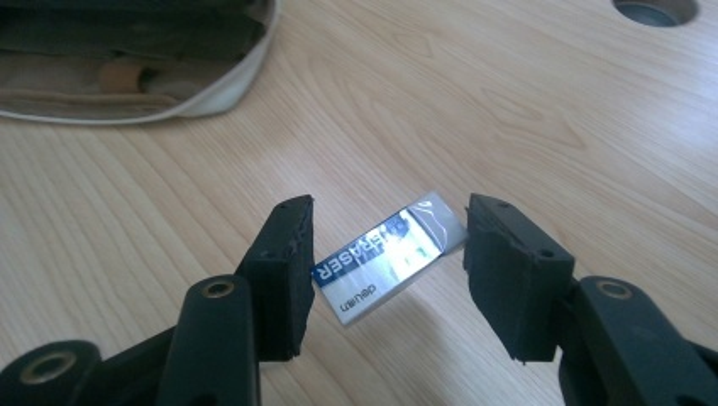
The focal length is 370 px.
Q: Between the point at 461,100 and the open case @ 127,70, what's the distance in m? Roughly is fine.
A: 0.19
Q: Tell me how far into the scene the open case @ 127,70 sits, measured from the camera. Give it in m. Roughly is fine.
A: 0.21
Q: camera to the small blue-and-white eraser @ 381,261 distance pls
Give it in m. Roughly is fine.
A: 0.09
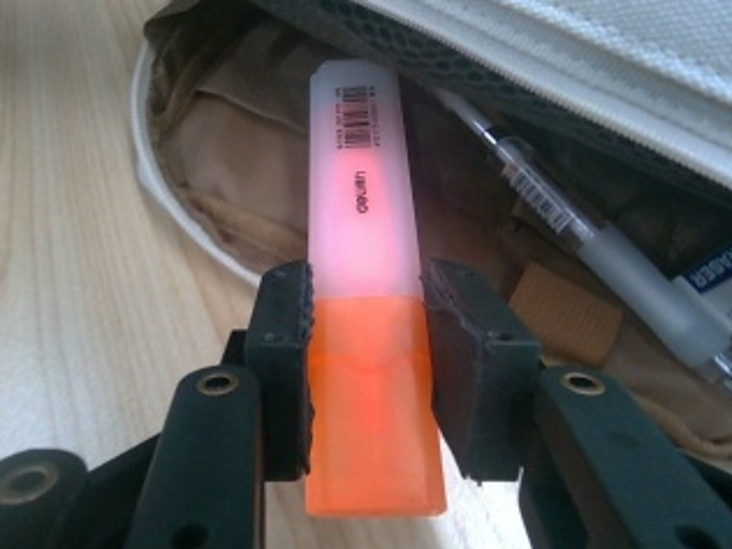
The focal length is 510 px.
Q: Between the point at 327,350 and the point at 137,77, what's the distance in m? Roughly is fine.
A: 0.12
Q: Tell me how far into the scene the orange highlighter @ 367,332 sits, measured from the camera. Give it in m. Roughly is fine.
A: 0.08
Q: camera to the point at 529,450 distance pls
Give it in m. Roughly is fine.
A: 0.07
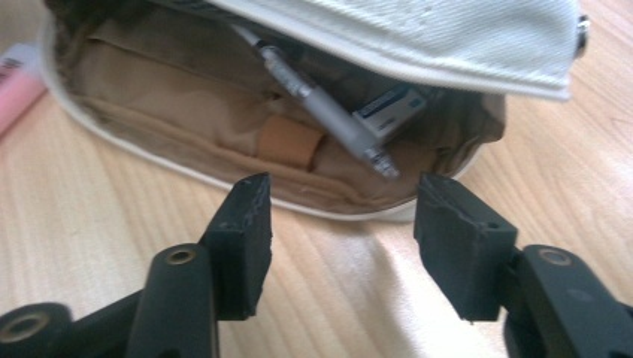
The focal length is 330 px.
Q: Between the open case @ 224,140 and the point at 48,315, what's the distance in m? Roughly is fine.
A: 0.10
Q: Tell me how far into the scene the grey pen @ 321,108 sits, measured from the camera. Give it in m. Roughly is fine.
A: 0.14
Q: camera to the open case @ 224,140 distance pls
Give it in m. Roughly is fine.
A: 0.15
